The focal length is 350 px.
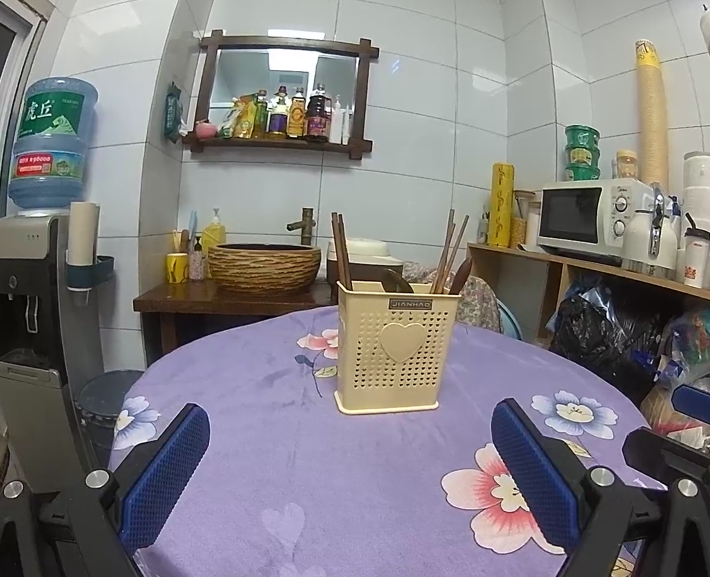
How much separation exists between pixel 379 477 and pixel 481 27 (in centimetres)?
204.1

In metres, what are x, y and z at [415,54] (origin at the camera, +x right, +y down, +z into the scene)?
(0.289, -1.109, 1.387)

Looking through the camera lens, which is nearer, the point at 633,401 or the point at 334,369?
the point at 334,369

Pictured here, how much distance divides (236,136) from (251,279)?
0.63 metres

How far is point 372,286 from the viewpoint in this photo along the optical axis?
1.507 ft

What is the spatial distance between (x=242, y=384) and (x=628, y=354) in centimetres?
89.9

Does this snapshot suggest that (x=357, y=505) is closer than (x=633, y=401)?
Yes

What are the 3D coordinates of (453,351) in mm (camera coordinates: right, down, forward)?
(191, 120, 659)

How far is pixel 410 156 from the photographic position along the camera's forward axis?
1474mm

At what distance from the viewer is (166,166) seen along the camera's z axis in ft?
3.62

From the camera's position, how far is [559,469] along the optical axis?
6.8 cm

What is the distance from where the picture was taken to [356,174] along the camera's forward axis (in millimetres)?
1442

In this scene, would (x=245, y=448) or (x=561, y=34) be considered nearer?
(x=245, y=448)

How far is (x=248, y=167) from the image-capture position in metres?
1.35

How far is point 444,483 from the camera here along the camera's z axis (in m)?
0.29

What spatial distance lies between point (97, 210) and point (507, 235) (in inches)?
58.09

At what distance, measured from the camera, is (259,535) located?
21.3 cm

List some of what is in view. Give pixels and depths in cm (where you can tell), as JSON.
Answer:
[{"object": "cream perforated utensil holder", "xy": [396, 347], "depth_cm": 40.8}, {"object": "woven basin", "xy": [264, 259], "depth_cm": 100.0}, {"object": "water dispenser", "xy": [34, 275]}, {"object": "microwave", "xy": [590, 217], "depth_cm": 95.0}]
